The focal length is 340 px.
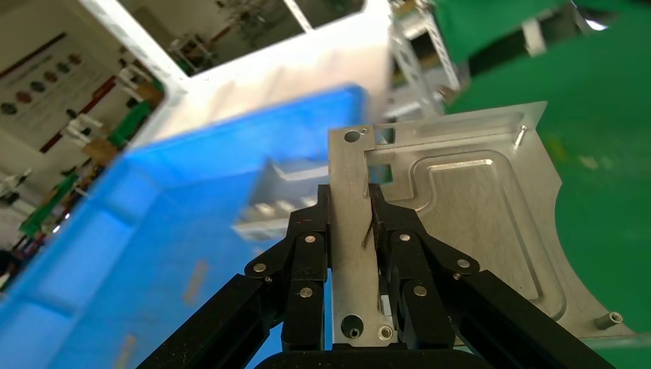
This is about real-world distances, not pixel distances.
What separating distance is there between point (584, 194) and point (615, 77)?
0.792 feet

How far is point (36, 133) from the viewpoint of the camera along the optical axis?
406.5 centimetres

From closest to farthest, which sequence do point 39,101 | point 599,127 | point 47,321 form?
point 47,321
point 599,127
point 39,101

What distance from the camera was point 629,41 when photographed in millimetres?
573

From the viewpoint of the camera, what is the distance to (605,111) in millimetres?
518

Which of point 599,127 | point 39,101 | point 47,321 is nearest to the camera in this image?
point 47,321

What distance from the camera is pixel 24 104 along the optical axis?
4057mm

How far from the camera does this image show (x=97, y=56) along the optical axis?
4.69 m

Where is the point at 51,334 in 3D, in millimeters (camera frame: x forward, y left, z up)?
(368, 305, -162)

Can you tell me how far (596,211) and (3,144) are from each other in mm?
5352

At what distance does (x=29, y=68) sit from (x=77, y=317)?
5352 mm

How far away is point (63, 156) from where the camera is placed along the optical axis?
398.8 centimetres

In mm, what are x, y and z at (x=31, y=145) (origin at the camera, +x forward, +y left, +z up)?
(4005, 3563, 519)

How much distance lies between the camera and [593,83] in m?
0.56

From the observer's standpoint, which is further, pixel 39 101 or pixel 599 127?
pixel 39 101

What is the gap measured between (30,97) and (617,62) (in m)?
5.55

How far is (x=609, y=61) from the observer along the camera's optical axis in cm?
56.8

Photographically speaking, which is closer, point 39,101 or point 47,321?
point 47,321

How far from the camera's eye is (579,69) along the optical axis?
0.59 meters

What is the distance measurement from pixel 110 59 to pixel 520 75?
5.67 m

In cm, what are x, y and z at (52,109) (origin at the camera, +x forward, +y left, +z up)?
(423.7, 350.5, 101.2)

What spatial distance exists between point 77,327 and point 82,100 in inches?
207.05
